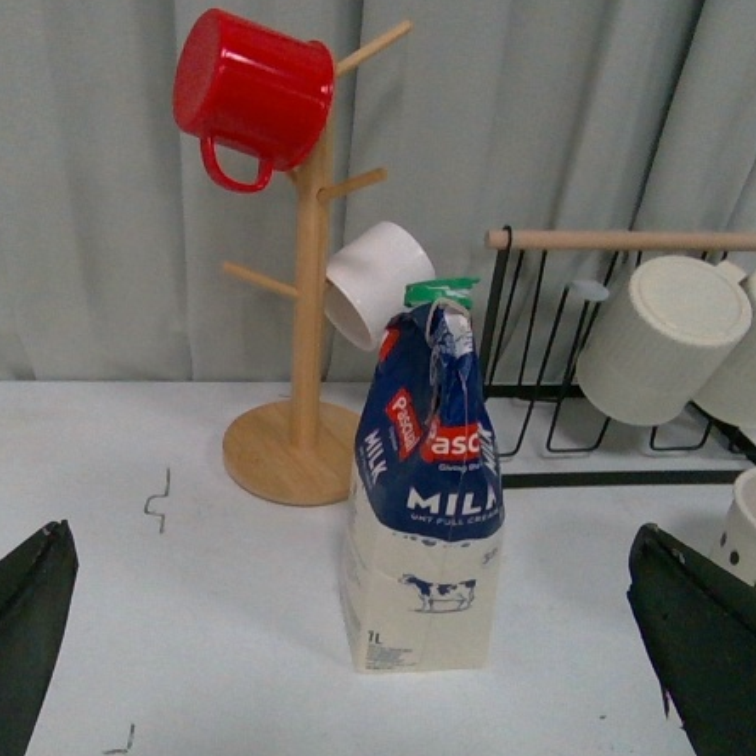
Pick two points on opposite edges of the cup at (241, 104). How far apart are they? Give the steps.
Physical span ≈ 8.8 cm
Edges: (174, 83), (320, 130)
Span in pixels = √((320 - 174)² + (130 - 83)²) = 153 px
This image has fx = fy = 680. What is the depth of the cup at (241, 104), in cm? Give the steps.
Depth = focal length · physical span / span in pixels = 680 · 8.8 / 153 = 39.1 cm
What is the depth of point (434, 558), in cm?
31.5
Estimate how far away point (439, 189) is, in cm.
51.7
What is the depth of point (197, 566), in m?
0.442
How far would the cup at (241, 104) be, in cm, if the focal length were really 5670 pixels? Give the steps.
Depth = focal length · physical span / span in pixels = 5670 · 8.8 / 153 = 326.1 cm
